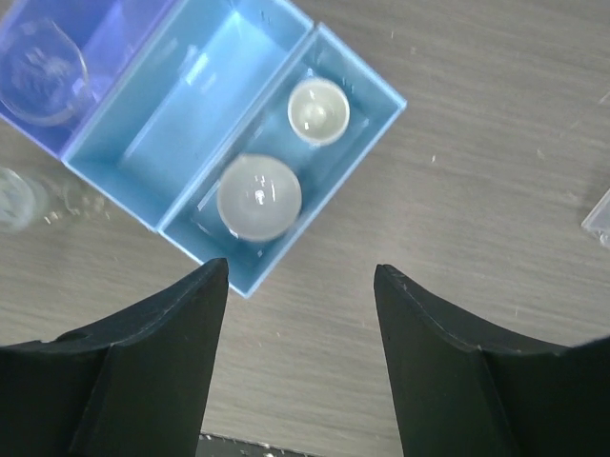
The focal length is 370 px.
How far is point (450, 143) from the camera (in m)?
0.318
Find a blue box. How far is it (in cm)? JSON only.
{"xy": [149, 143], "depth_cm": 30.2}
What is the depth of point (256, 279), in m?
0.253
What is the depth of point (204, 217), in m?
0.308
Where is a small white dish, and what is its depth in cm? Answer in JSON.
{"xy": [318, 105], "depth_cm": 27.5}
